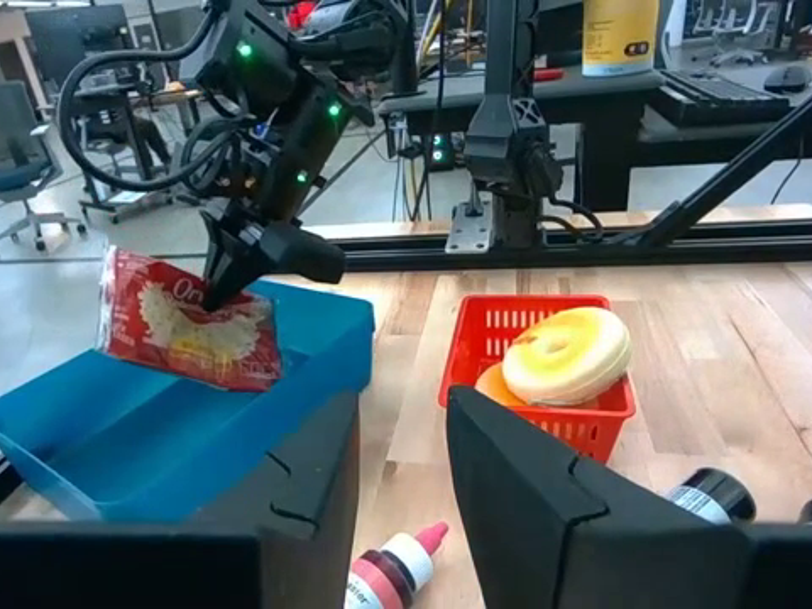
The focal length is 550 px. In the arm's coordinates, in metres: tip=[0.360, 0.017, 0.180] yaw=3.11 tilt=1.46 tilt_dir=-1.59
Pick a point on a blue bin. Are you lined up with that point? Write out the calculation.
Blue bin: at (127, 440)
Spot straight below the gripper: below the image
Gap right in the image ≈ -0.226 m
Gap up in the image ≈ 0.261 m
Image right, in the arm's axes = (cos(yaw), sin(yaw)) = (cos(3.11), sin(3.11)) = (-1.000, 0.032)
Image up, in the arm's axes = (-sin(yaw), cos(yaw)) = (-0.032, -1.000)
Move = gap right × image right + gap up × image up = -0.226 × (-1.000, 0.032) + 0.261 × (-0.032, -1.000) = (0.218, -0.268) m
New position = tip + move = (0.360, 0.017) + (0.218, -0.268) = (0.578, -0.251) m
Distance to move = √(0.218² + (-0.268)²) = 0.345 m
Lined up (within 0.02 m)? 0.345 ≥ 0.02, so no
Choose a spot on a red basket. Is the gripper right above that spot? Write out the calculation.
Red basket: at (496, 318)
Spot straight below the gripper: below the image
Gap right in the image ≈ 0.085 m
Gap up in the image ≈ 0.319 m
Image right, in the arm's axes = (cos(yaw), sin(yaw)) = (cos(3.11), sin(3.11)) = (-1.000, 0.032)
Image up, in the arm's axes = (-sin(yaw), cos(yaw)) = (-0.032, -1.000)
Move = gap right × image right + gap up × image up = 0.085 × (-1.000, 0.032) + 0.319 × (-0.032, -1.000) = (-0.095, -0.316) m
New position = tip + move = (0.360, 0.017) + (-0.095, -0.316) = (0.265, -0.299) m
Distance to move = √((-0.095)² + (-0.316)²) = 0.330 m
Lined up (within 0.02 m)? 0.330 ≥ 0.02, so no
